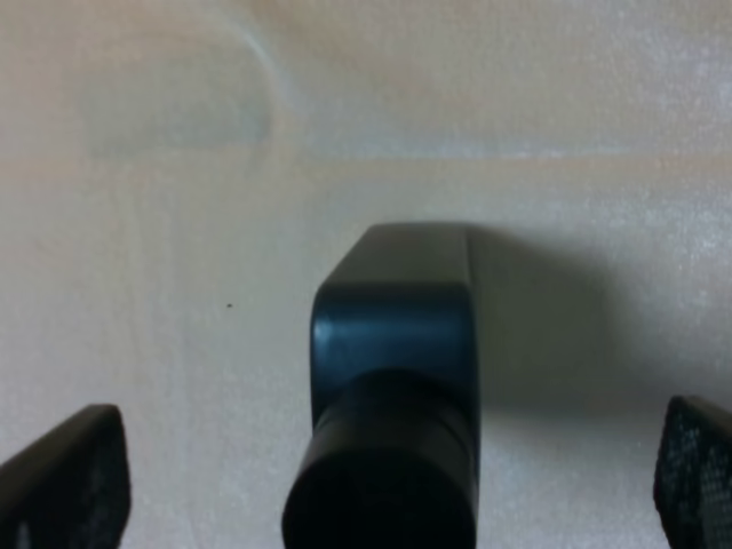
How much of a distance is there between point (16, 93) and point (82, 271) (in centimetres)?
6.5

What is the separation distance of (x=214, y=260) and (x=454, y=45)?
0.109 m

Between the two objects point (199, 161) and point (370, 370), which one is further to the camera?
point (199, 161)

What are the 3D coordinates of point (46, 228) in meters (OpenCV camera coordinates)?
(-0.115, -0.017, 0.251)

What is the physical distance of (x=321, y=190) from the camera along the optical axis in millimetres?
236

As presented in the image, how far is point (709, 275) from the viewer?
0.227m

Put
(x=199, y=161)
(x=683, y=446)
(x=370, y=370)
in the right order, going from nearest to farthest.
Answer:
(x=683, y=446), (x=370, y=370), (x=199, y=161)

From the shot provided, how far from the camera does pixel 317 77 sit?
0.227m

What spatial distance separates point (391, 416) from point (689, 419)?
0.047 m

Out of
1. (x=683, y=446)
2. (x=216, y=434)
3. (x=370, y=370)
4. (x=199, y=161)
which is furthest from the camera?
(x=216, y=434)

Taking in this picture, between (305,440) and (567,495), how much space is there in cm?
9.7

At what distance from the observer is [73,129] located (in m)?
0.241

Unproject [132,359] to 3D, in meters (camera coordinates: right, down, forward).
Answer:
(-0.088, 0.031, 0.260)

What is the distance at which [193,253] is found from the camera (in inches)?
9.73

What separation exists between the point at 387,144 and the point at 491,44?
4.5cm

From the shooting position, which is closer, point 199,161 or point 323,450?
point 323,450

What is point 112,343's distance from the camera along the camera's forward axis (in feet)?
0.851

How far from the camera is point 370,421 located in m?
0.120

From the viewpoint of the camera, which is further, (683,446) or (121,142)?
(121,142)

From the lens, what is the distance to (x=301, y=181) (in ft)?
0.775

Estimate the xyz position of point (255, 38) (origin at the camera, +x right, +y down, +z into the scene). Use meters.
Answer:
(-0.036, -0.077, 0.226)

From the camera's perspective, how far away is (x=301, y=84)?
0.748 ft

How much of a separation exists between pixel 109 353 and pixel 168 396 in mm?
27
